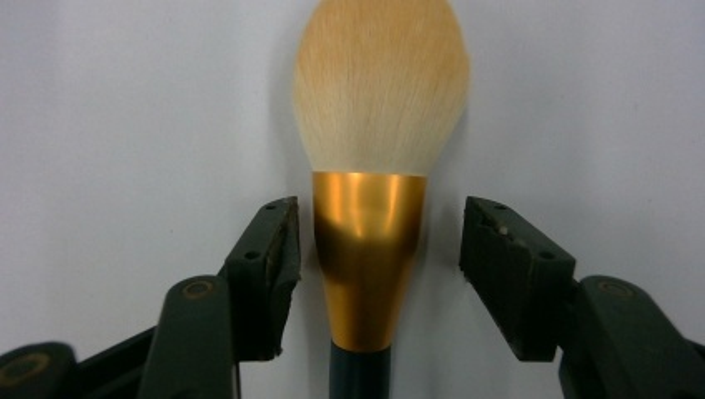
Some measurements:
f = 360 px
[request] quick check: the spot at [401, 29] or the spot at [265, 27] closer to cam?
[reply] the spot at [401, 29]
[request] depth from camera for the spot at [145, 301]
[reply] approximately 4.5 inches
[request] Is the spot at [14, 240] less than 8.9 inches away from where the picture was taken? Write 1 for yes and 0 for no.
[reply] 1
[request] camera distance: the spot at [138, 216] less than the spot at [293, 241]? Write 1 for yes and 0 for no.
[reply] 0
